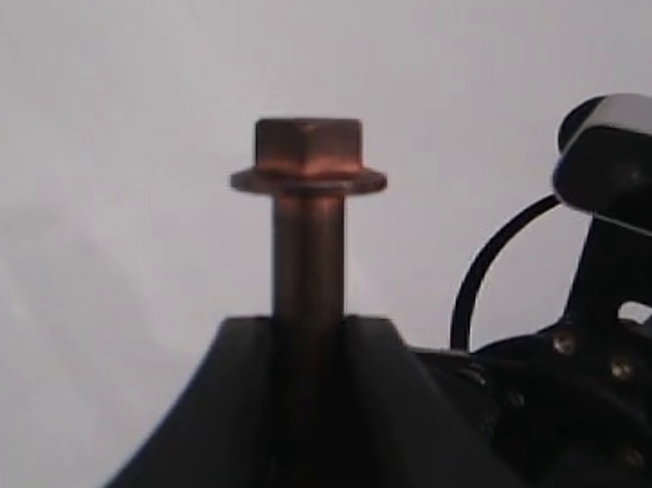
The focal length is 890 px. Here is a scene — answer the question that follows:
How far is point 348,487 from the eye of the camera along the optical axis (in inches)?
4.23

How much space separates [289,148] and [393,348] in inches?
1.05

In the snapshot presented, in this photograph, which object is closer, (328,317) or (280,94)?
(328,317)

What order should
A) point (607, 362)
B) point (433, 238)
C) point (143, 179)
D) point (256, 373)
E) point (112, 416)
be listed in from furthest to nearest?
point (433, 238) > point (143, 179) > point (112, 416) > point (607, 362) > point (256, 373)

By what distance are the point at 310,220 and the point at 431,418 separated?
2.8cm

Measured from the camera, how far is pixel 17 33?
492 millimetres

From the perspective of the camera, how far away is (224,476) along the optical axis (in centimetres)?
8.1

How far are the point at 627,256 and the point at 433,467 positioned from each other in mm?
131

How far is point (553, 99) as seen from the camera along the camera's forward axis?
2.140ft

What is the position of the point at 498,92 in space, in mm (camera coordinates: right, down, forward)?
(129, -114, 664)

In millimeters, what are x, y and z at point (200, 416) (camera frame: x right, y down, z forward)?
(-13, 17, 91)

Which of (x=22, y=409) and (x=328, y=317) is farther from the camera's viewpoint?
(x=22, y=409)

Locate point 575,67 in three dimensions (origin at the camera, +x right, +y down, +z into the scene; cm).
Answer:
(18.1, -12.8, 64.2)

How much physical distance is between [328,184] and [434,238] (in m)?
0.608

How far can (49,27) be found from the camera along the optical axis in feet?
1.715

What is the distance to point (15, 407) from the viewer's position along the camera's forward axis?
35.4 cm

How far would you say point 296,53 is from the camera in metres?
0.711

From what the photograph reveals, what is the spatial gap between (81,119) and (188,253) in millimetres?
99

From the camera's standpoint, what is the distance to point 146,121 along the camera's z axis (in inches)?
22.25

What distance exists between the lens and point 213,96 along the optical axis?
680 mm

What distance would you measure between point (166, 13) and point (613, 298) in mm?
556

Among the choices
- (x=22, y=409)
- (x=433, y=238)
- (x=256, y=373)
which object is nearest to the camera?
(x=256, y=373)
